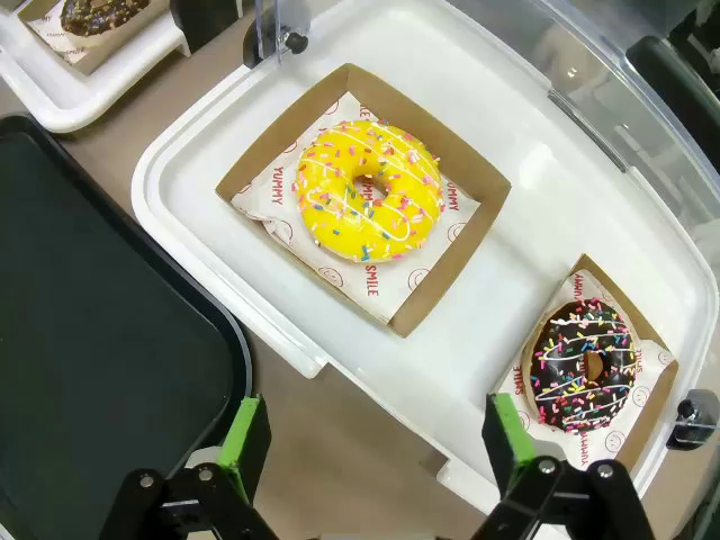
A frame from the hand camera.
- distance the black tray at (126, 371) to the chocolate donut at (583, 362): 0.299 meters
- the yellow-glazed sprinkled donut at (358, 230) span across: 0.086 meters
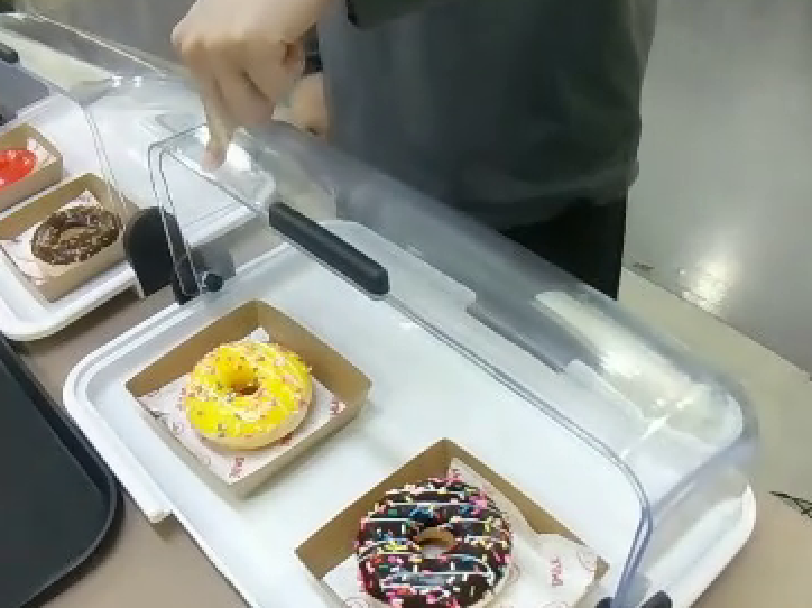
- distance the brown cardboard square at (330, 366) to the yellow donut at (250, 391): 0.062 meters
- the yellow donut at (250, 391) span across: 0.091 meters
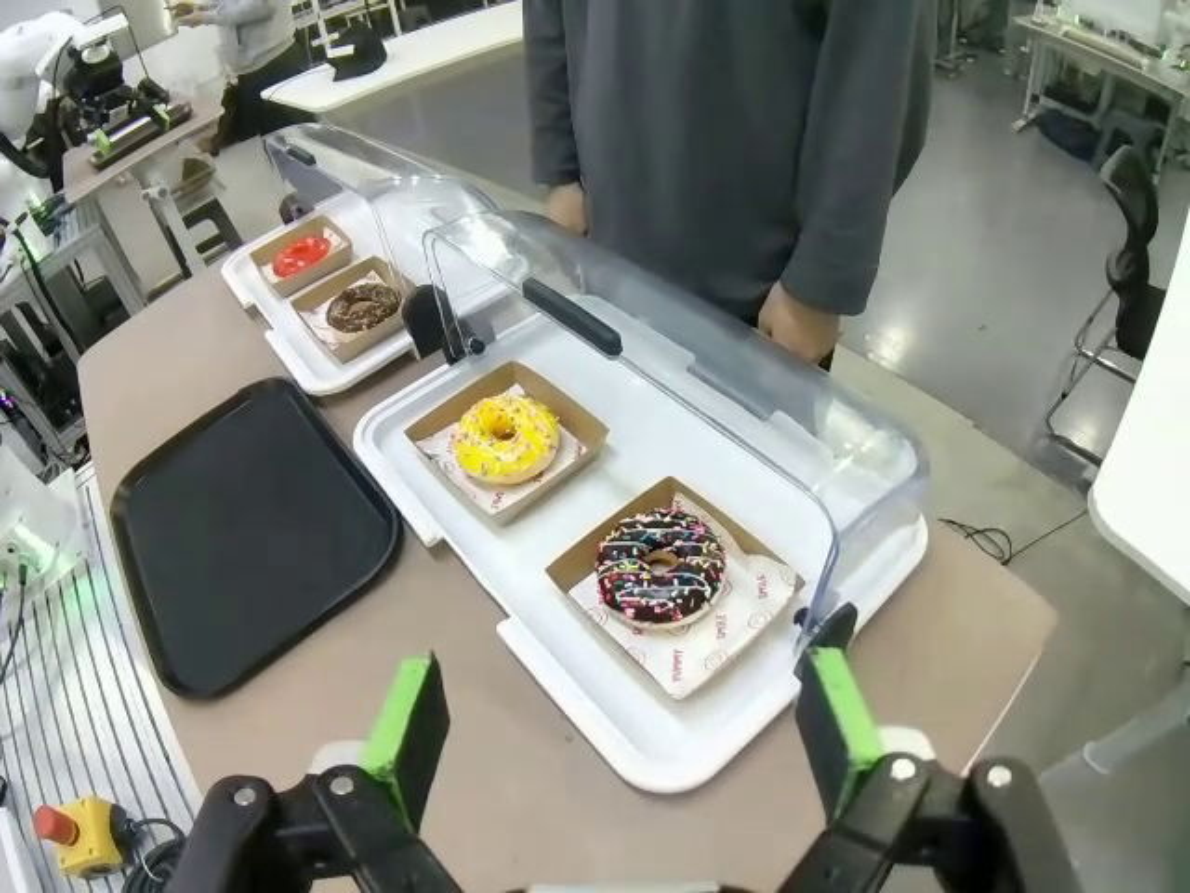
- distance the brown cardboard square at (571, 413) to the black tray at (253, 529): 0.323 meters
